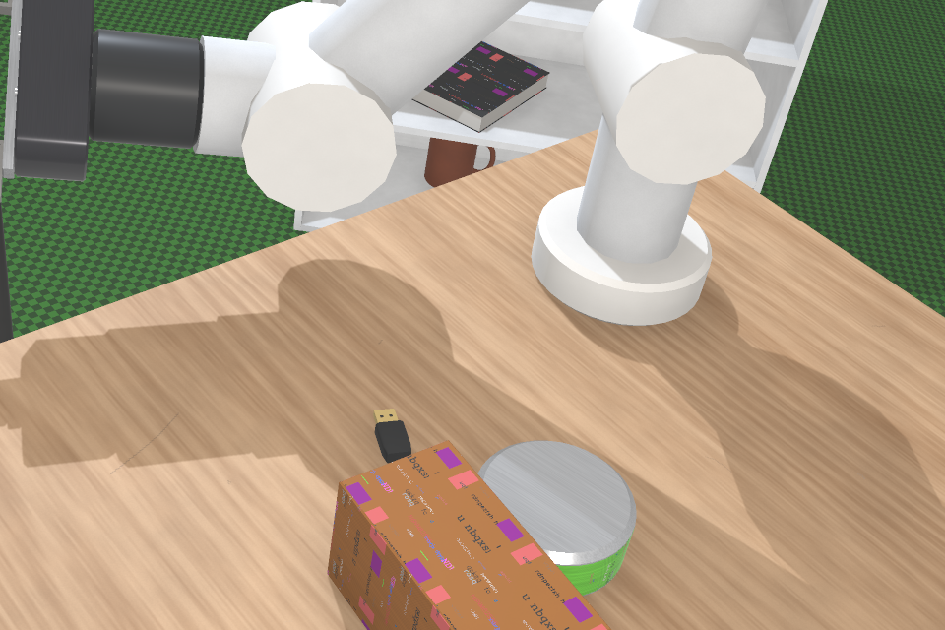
Quick sanity check: the can at column 567, row 507 more than 500 millimeters out from the camera? True or false?
Answer:
true
Camera-to-USB stick at column 391, row 435 range? Answer in millimetres. Leave out the unit.
Answer:
728
Along the viewing direction, how far away is the point at column 724, row 184? Answer in millimetres. Leave out the unit.
Answer:
999
